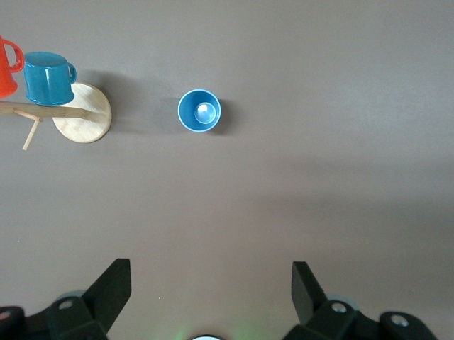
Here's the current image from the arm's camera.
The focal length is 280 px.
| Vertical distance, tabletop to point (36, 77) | 6 inches |
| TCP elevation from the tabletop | 19 inches |
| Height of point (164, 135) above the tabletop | 0 inches |
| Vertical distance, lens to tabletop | 24 inches |
